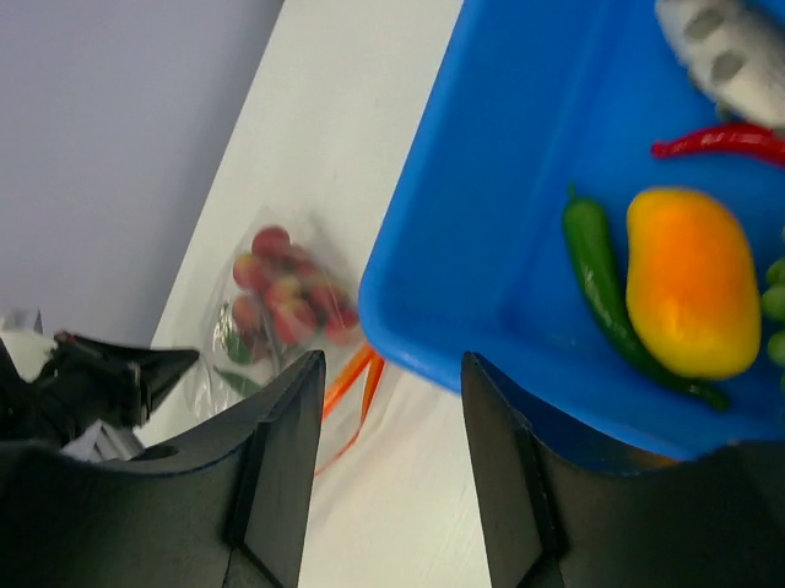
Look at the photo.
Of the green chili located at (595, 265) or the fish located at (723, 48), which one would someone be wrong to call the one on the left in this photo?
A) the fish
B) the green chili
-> A
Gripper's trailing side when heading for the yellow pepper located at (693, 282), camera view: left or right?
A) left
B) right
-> A
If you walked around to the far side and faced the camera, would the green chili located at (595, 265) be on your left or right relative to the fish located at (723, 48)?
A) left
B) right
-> B
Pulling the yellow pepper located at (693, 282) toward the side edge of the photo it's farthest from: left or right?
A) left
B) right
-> A
